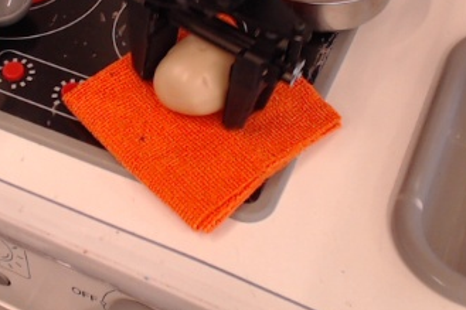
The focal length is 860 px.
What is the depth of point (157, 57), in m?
0.449
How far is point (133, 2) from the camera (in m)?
0.420
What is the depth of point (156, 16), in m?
0.426
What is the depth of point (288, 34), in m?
0.379
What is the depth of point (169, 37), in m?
0.449
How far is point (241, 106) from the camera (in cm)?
40.8
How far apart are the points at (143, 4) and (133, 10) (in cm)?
0.9
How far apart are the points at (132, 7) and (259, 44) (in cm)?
6.9
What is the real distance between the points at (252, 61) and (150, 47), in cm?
6.8
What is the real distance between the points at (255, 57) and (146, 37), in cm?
6.5
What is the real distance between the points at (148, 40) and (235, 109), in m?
0.057
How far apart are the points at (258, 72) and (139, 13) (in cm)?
6.9
